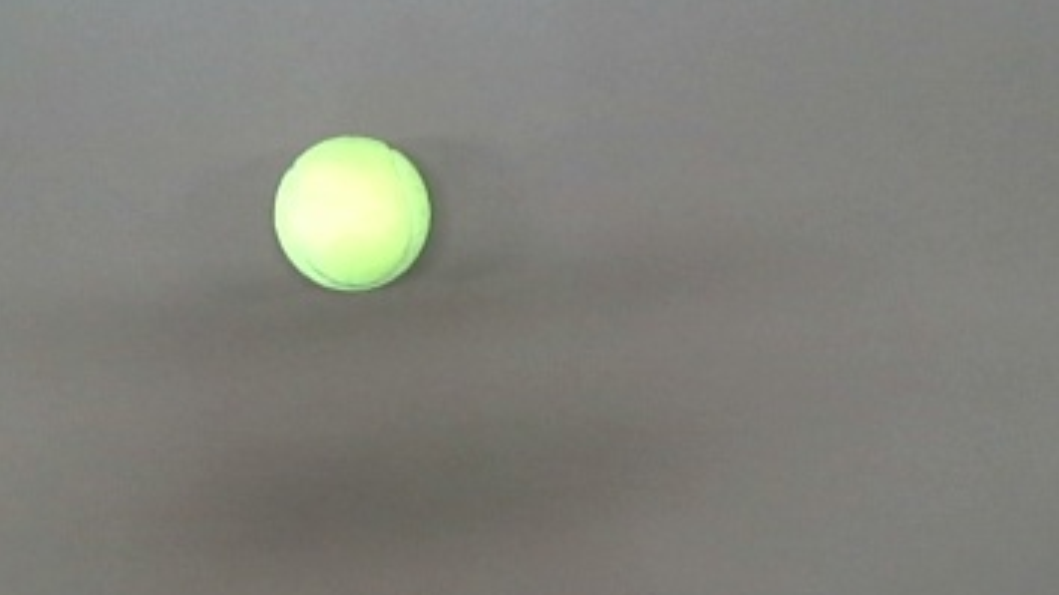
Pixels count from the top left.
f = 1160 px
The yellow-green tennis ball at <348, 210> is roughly 0.06 m across.
